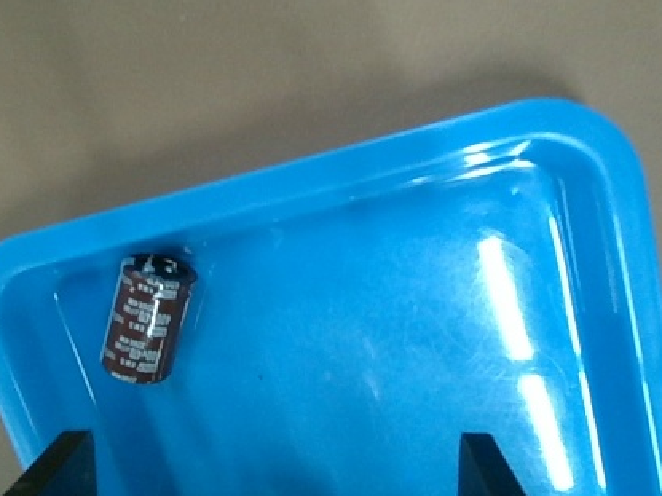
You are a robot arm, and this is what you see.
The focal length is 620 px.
As the wrist camera sees it, which direction, right or left, brings the gripper toward contact with the dark brown capacitor?
=> left
With the camera turning leftward, would whatever is at the centre of the current view leave the shot earlier or later than the blue tray @ (x=598, y=322)?
=> later
If the gripper moved a little to the left in this view, would it get closer to the dark brown capacitor?
=> yes
